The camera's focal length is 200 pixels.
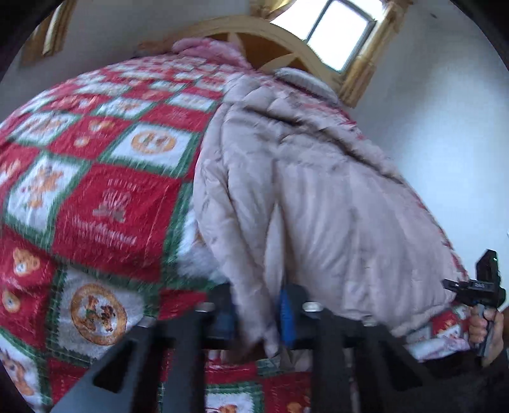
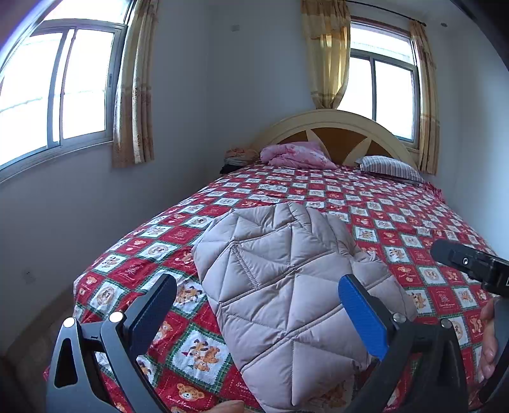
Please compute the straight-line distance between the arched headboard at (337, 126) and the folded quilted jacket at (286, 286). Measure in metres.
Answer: Roughly 1.863 m
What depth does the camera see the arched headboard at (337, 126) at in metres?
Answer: Roughly 1.635 m
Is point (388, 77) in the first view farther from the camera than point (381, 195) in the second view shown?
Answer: Yep
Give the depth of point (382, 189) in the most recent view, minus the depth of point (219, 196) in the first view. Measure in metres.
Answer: 0.965 m
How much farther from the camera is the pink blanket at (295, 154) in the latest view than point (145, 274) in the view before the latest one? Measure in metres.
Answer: 1.347 m
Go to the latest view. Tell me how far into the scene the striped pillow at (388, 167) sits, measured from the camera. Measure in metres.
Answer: Roughly 1.318 m
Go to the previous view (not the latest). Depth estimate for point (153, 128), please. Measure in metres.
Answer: Roughly 0.205 m
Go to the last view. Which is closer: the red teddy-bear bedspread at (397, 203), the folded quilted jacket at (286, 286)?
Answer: The folded quilted jacket
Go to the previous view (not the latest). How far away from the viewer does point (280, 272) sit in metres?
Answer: Roughly 0.104 m
